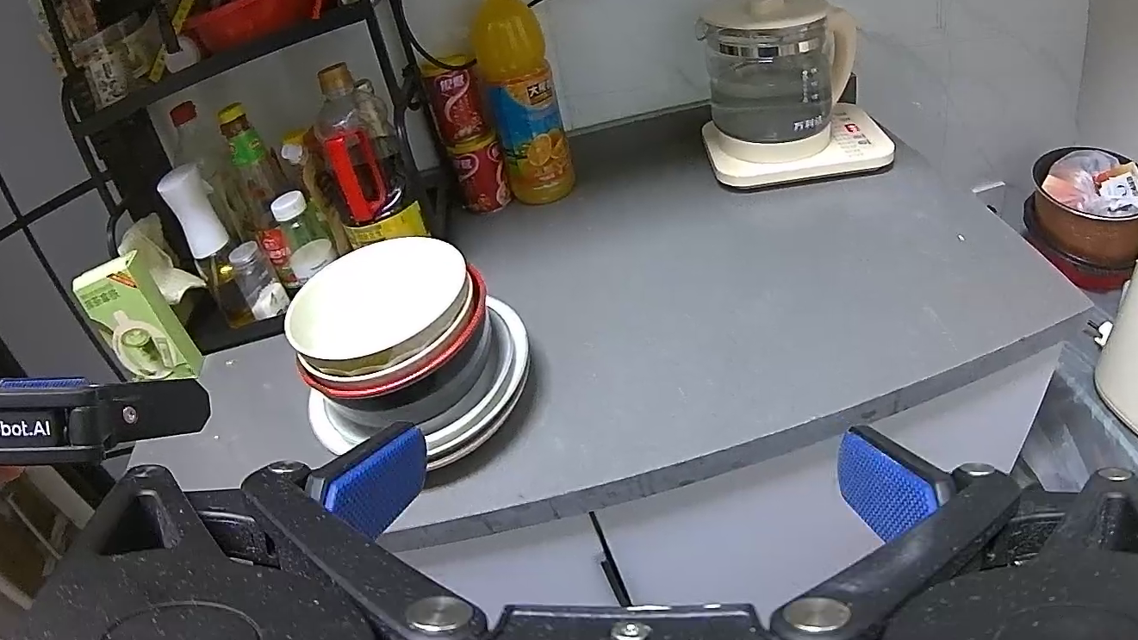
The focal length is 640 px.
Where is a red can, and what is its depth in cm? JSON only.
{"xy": [480, 165], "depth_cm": 74.1}
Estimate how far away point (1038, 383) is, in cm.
50.7
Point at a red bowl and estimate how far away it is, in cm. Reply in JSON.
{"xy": [278, 6], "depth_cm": 51.5}
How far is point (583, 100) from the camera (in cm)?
79.4
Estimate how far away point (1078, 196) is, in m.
0.793
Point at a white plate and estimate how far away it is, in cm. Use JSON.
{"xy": [441, 445], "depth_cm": 45.1}
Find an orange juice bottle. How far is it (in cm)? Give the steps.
Location: (508, 41)
Opposite edges: (488, 95), (553, 80)
Span in pixels = sqrt((553 - 488)**2 + (95 - 80)**2) = 67 px
True span ~ 7.4 cm
Depth = focal length * true span / span in pixels = 640 * 7.4 / 67 = 70.7 cm
